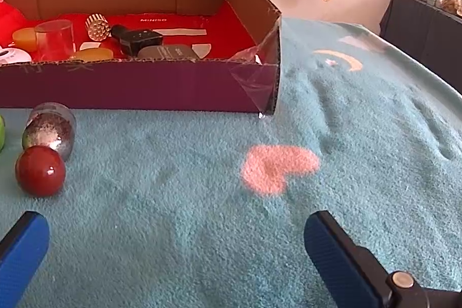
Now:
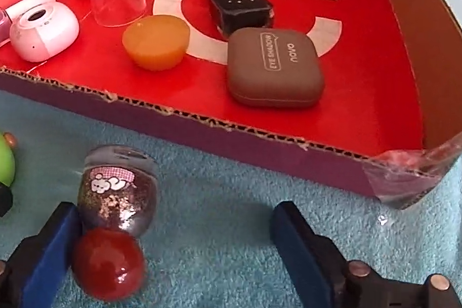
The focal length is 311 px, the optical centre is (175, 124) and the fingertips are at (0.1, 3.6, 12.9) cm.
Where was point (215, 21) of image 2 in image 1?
[125, 53]
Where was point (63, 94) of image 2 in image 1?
[33, 76]
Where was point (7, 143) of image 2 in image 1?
out of view
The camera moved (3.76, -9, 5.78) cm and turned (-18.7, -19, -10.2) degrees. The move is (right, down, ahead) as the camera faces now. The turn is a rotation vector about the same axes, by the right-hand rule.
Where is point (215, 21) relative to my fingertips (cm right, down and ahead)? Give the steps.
Match in image 1: (125, 53)
Lens distortion: small
Corrected for the turn = (125, 53) rotated by (18.7, 19, 10.2) degrees = (256, -68)
Shift in y = -68 − 21 = -89 px
Pixels from centre = -68 − 124 = -192 px
Depth = (focal length × move down − pixels from centre × move ahead) ÷ shift = (311 × (-9) − (-192) × 5.78) ÷ (-89) = (-2799 − (-1109.76)) ÷ (-89) = -1689.24 ÷ (-89) = 19.0 cm
Right of the camera ≈ 2.5 cm
Down from the camera ≈ -6.6 cm
From the fingertips = (right, down, depth) − fingertips = (2.5, -6.6, 19.0) − (0.1, 3.6, 12.9) = (2.4, -10.2, 6.1) cm
Between the fingers? no
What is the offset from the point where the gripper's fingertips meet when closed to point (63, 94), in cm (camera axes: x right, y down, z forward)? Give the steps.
Match in image 1: (33, 76)
Lens distortion: large, but it mostly cancels out here
Corrected for the turn = (33, 76) rotated by (18.7, 19, 10.2) degrees = (156, -45)
Shift in y = -45 − 94 = -139 px
Pixels from centre = -45 − 124 = -169 px
Depth = (focal length × move down − pixels from centre × move ahead) ÷ shift = (311 × (-9) − (-169) × 5.78) ÷ (-139) = (-2799 − (-976.82)) ÷ (-139) = -1822.18 ÷ (-139) = 13.1 cm
Right of the camera ≈ -5.0 cm
Down from the camera ≈ -1.3 cm
From the fingertips = (right, down, depth) − fingertips = (-5.0, -1.3, 13.1) − (0.1, 3.6, 12.9) = (-5.1, -4.9, 0.2) cm
Between the fingers? no
